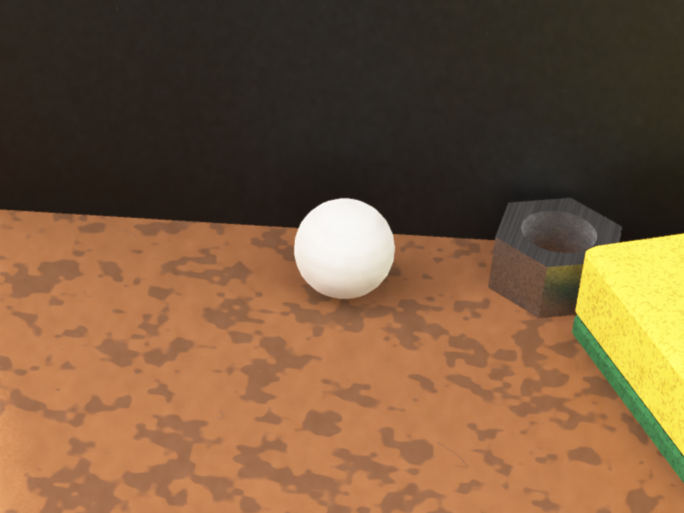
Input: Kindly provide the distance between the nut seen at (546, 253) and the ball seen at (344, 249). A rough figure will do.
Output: 6 centimetres
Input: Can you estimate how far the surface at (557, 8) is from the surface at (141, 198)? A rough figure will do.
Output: 13 centimetres
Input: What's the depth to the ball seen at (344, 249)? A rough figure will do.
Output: 64 centimetres
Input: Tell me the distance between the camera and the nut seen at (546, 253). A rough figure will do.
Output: 65 centimetres
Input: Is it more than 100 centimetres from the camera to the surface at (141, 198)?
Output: no
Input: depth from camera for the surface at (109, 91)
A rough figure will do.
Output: 66 centimetres
